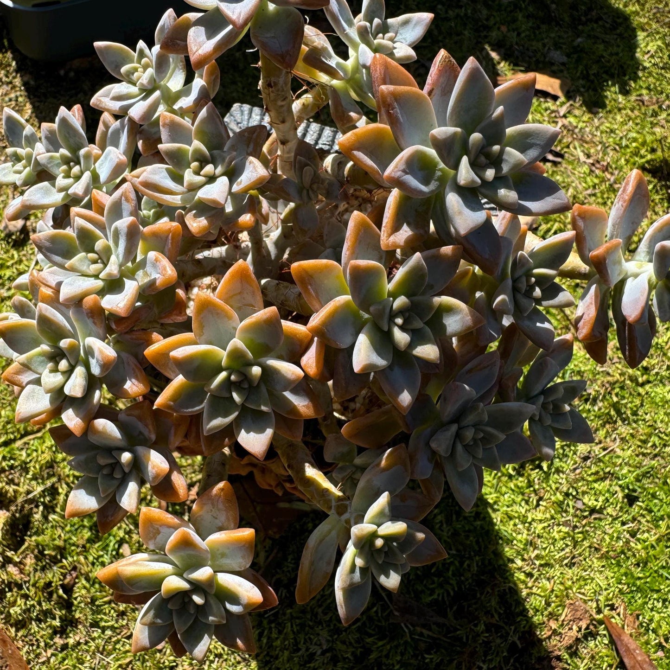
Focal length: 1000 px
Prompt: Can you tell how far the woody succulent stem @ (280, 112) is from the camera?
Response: 47.3 centimetres

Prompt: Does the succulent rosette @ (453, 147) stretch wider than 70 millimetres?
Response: yes

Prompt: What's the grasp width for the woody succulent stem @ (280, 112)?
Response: 1.1 centimetres

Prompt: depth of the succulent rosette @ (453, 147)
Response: 39.9 centimetres

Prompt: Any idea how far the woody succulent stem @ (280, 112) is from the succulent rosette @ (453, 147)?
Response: 10.8 centimetres

